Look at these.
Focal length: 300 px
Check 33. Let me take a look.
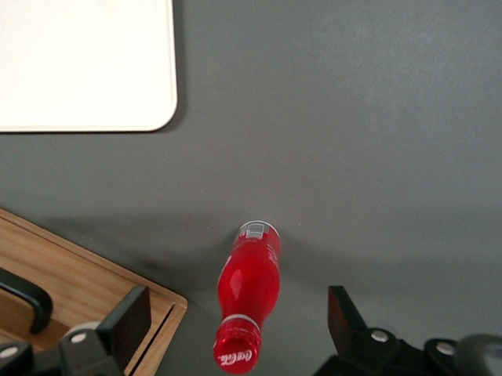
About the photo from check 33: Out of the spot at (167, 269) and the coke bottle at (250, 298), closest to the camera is the coke bottle at (250, 298).
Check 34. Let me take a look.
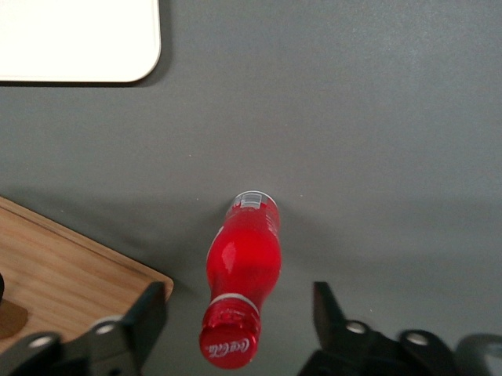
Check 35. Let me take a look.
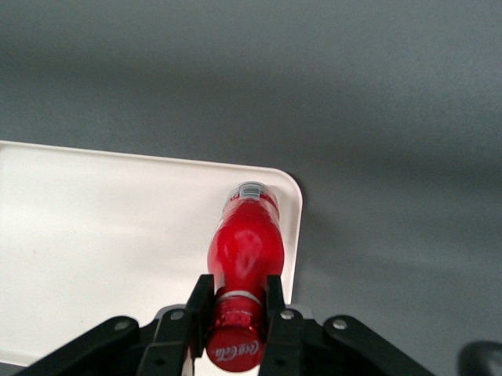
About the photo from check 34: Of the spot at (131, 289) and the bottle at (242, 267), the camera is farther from the spot at (131, 289).
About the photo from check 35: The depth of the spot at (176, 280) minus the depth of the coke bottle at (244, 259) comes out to 18 cm.
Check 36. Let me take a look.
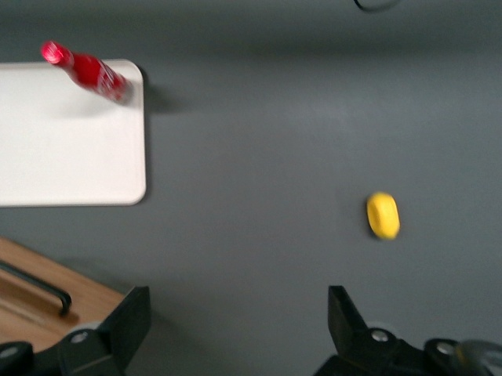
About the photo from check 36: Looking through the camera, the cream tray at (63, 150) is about 57 cm away.
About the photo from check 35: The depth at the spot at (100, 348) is 9 cm.
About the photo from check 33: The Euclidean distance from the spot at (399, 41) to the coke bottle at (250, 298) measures 29 cm.
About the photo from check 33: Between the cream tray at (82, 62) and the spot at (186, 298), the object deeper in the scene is the spot at (186, 298).
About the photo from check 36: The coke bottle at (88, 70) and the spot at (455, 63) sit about 64 cm from each other.
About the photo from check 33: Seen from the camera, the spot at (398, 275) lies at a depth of 36 cm.
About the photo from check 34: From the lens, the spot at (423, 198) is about 31 cm away.
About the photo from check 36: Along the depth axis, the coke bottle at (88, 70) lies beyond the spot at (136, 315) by 32 cm.
